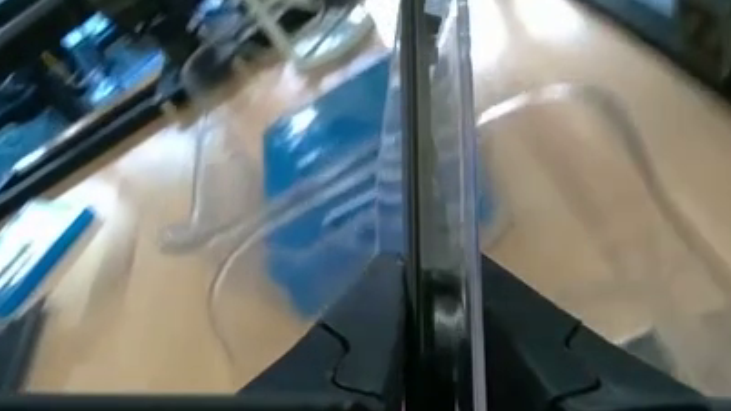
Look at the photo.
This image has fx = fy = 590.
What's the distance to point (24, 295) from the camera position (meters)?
0.585 metres
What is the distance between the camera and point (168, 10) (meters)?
0.661 metres
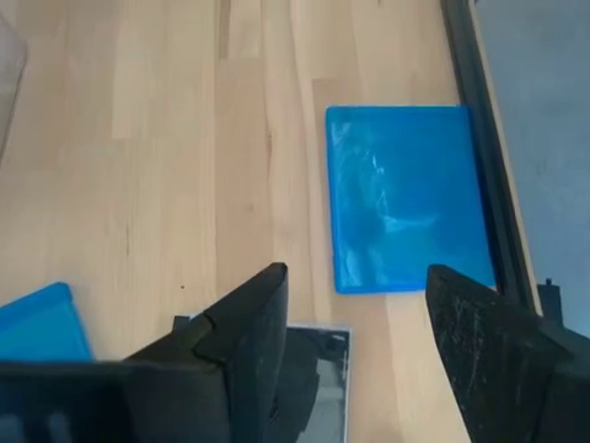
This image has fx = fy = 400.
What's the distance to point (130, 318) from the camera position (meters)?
0.332 metres
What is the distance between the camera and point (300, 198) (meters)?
0.359 metres
